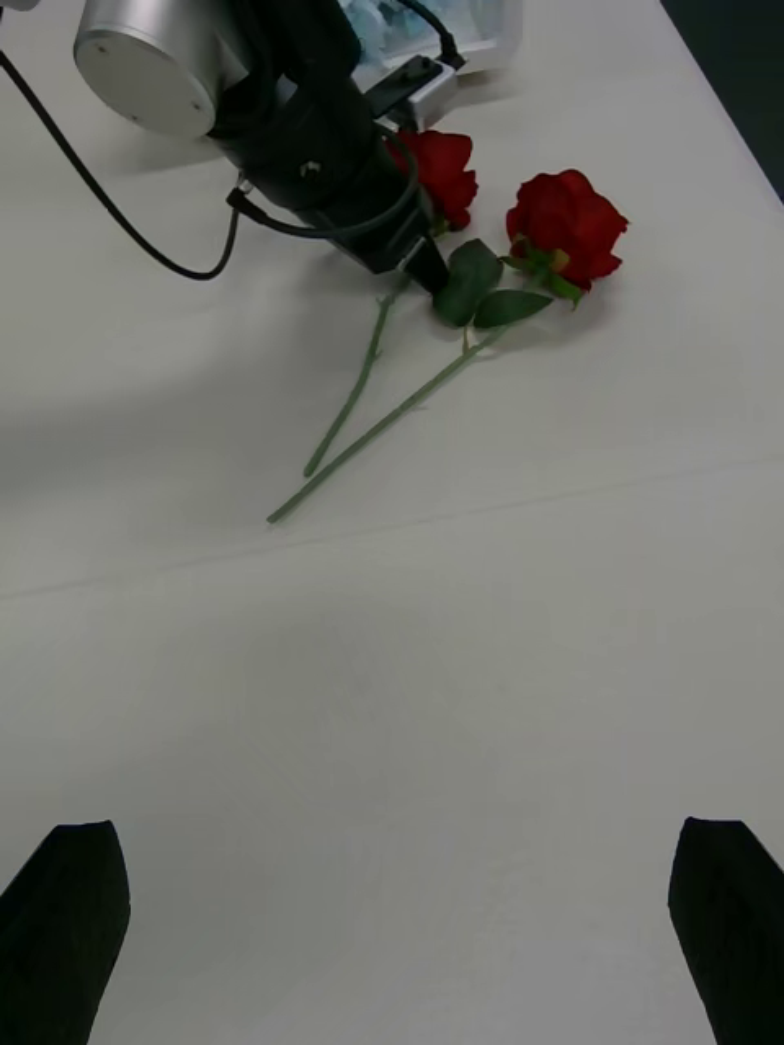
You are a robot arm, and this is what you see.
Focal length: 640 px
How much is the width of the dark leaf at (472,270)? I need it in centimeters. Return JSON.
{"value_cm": 3.4}
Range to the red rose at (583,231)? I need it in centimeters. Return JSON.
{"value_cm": 44.4}
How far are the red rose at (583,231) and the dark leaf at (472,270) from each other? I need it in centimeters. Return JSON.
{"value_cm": 8.9}
